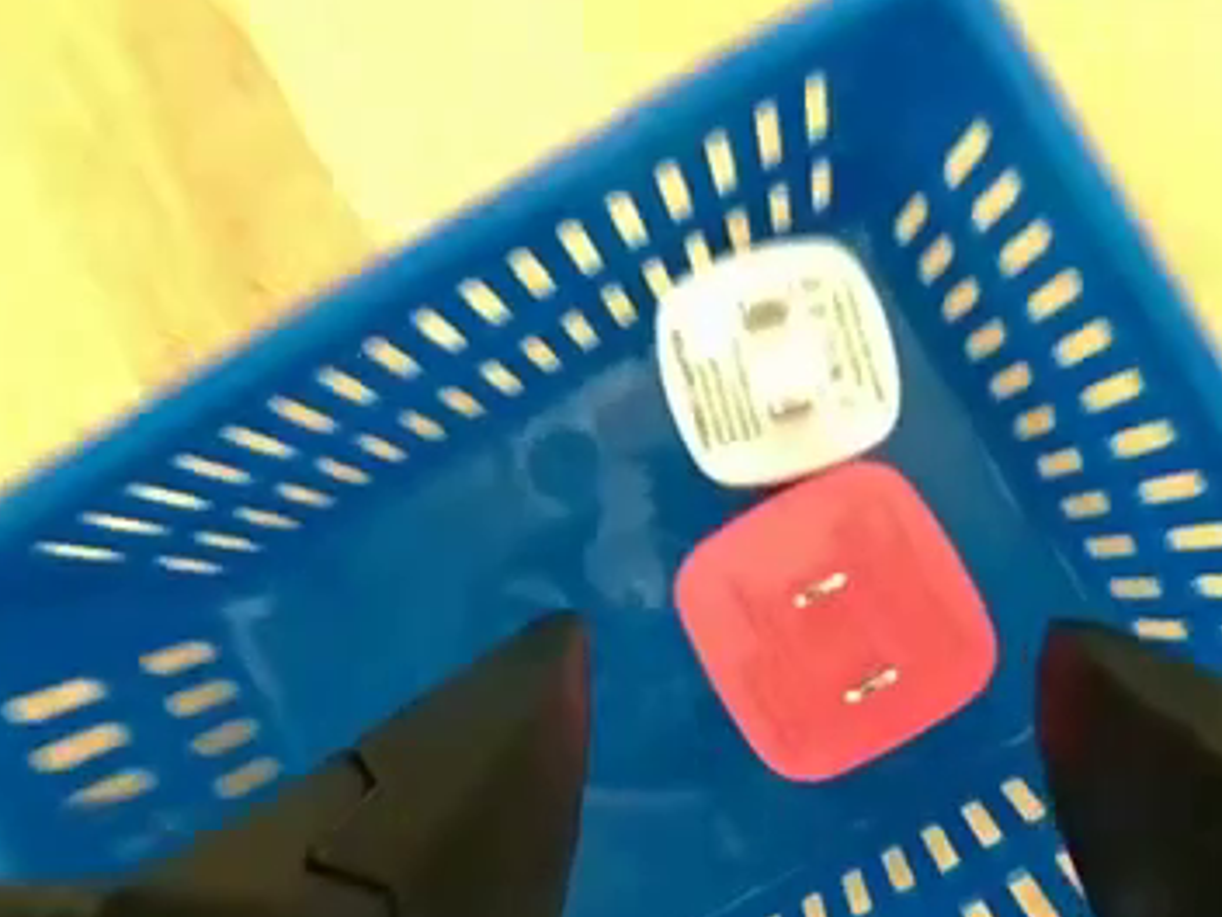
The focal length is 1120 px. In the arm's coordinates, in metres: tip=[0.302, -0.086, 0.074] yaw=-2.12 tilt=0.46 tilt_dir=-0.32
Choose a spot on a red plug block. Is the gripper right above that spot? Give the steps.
Red plug block: pixel (838, 620)
Going straight down, the gripper lands at: (809, 626)
Gap right in the image ≈ 0.004 m
Gap up in the image ≈ 0.001 m
Image right, in the arm's axes = (cos(yaw), sin(yaw)) = (cos(-2.12), sin(-2.12)) = (-0.522, -0.853)
Image up, in the arm's axes = (-sin(yaw), cos(yaw)) = (0.853, -0.522)
Move = gap right * image right + gap up * image up = 0.004 * (-0.522, -0.853) + 0.001 * (0.853, -0.522) = (-0.001, -0.004) m
Target = tip + move = (0.302, -0.086) + (-0.001, -0.004) = (0.301, -0.090) m
Length of the move = sqrt((-0.001)^2 + (-0.004)^2) = 0.004 m
Lined up (within 0.02 m)? 0.004 < 0.02, so yes
